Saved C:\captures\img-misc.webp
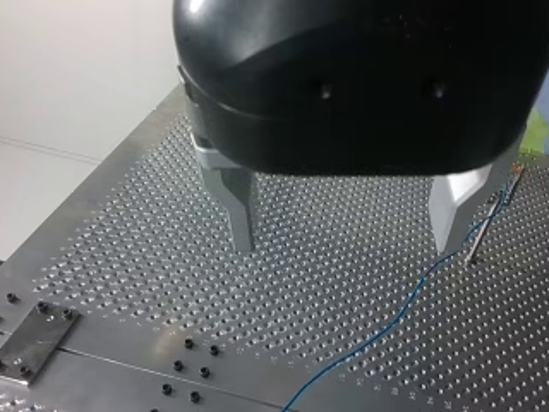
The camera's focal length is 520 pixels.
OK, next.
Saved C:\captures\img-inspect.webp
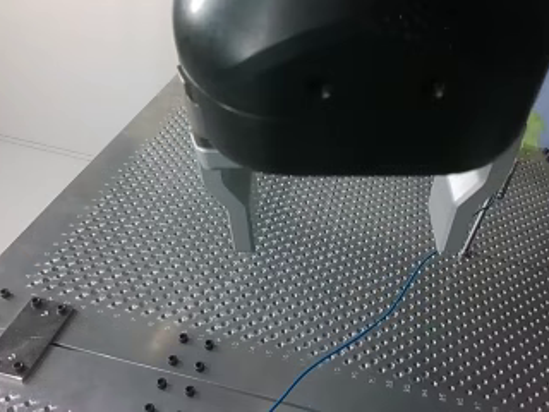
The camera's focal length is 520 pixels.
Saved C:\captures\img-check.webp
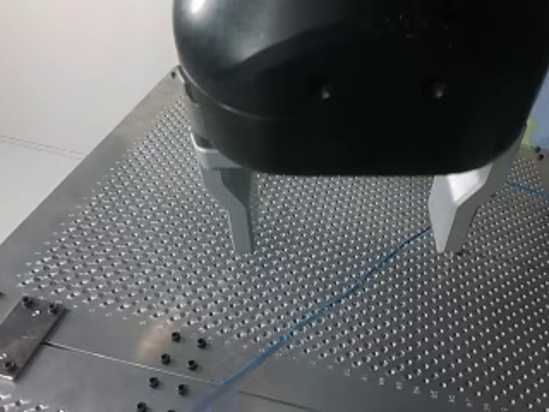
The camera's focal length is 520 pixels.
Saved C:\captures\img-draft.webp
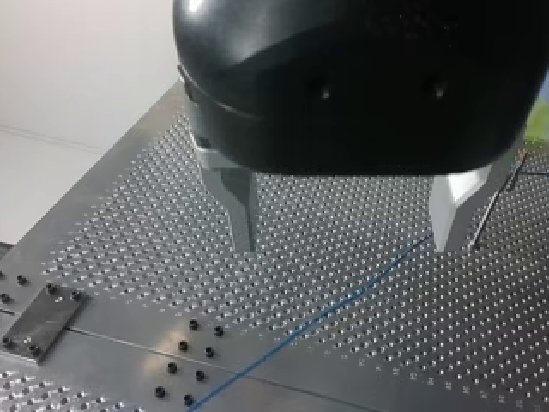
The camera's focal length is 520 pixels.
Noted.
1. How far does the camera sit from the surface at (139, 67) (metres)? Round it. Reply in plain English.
Roughly 1.74 meters from the viewpoint.
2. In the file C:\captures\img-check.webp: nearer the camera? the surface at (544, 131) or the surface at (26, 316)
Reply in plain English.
The surface at (26, 316) is nearer the lens.
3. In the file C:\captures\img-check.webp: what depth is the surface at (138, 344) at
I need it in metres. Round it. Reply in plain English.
Maybe 0.58 meters.
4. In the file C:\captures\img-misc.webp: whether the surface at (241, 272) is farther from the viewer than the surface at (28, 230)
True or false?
False.
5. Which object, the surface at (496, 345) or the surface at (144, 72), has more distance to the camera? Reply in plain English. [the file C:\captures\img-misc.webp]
That would be the surface at (144, 72).
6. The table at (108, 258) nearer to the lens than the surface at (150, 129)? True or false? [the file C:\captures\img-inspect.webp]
True.
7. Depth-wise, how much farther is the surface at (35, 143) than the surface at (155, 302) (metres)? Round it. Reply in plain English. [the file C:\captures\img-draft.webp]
1.41 meters, approximately.
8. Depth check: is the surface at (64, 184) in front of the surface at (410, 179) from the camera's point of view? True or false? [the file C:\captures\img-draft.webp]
False.
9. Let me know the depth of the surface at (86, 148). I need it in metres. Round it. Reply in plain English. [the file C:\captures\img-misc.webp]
1.96 meters, roughly.
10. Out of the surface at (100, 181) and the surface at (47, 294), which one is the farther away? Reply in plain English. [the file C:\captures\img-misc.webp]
It would be the surface at (100, 181).
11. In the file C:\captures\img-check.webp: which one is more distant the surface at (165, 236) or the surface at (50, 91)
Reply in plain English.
It would be the surface at (50, 91).
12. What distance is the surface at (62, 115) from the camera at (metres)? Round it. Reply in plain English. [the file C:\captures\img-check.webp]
The camera is 1.88 meters from the surface at (62, 115).
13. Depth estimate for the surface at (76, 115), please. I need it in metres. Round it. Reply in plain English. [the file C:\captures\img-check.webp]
Close to 1.86 meters.
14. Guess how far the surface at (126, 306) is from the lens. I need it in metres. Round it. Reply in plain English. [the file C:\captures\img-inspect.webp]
Its depth is about 0.63 meters.
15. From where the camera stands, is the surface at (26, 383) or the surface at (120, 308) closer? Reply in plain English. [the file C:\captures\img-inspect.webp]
Looks like the surface at (26, 383).
